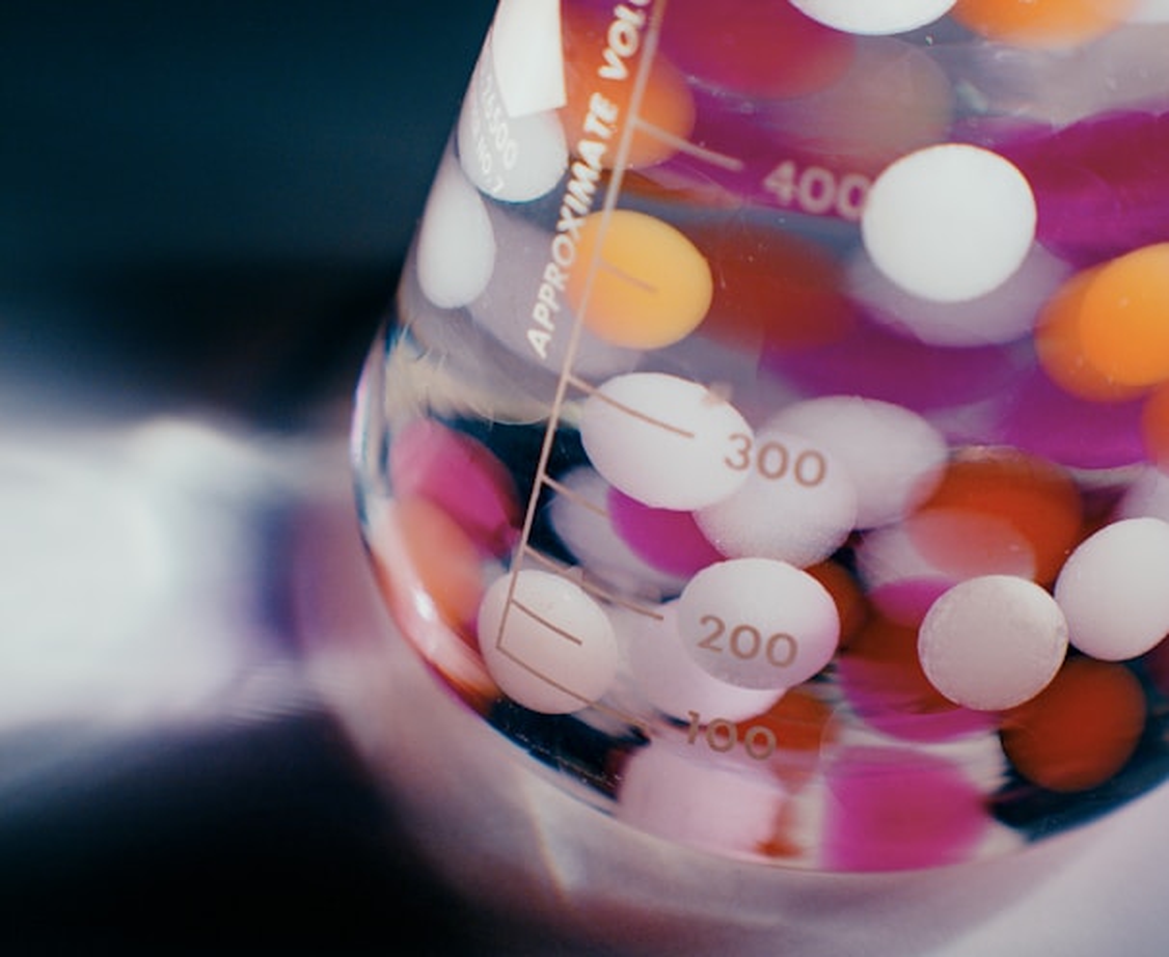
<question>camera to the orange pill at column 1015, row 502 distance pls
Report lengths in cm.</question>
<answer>Roughly 18.4 cm.</answer>
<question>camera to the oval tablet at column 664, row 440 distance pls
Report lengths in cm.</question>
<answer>Roughly 18.5 cm.</answer>
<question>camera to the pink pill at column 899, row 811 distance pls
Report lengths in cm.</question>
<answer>Roughly 19.8 cm.</answer>
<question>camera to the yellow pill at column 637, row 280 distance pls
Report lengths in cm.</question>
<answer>Roughly 18.5 cm.</answer>
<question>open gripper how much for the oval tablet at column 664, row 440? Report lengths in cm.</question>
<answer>roughly 1.4 cm</answer>
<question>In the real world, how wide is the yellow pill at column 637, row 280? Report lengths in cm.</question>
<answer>About 1.2 cm.</answer>
